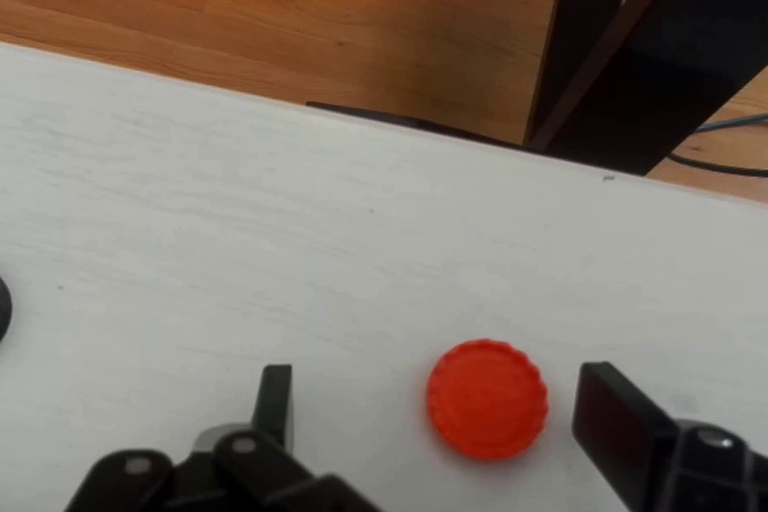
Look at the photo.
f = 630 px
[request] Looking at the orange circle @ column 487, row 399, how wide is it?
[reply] roughly 0.033 m
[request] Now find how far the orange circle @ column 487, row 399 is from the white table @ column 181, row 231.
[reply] Just about 0.098 m.
